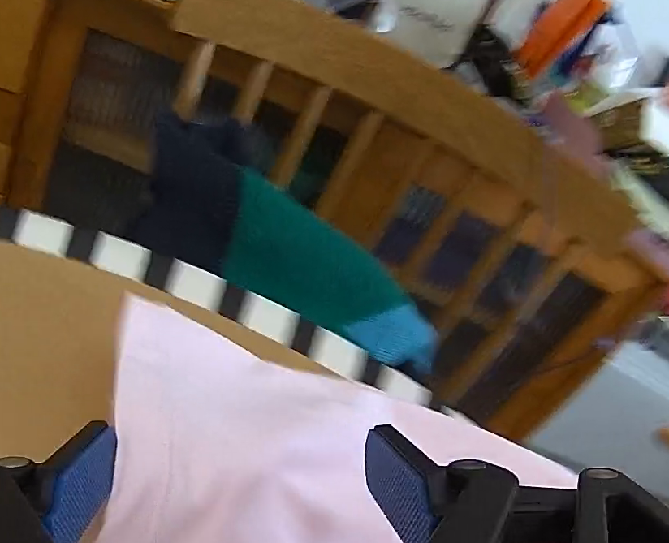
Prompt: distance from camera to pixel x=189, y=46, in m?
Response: Pixel x=189, y=46 has a depth from the camera of 0.566 m.

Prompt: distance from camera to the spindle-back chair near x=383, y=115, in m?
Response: The spindle-back chair near x=383, y=115 has a depth from the camera of 0.545 m.

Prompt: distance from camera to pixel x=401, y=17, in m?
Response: Pixel x=401, y=17 has a depth from the camera of 0.591 m.

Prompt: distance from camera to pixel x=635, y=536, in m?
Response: Pixel x=635, y=536 has a depth from the camera of 0.079 m.

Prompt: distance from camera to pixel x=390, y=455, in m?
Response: Pixel x=390, y=455 has a depth from the camera of 0.123 m.

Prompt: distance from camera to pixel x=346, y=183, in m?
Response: Pixel x=346, y=183 has a depth from the camera of 0.589 m.

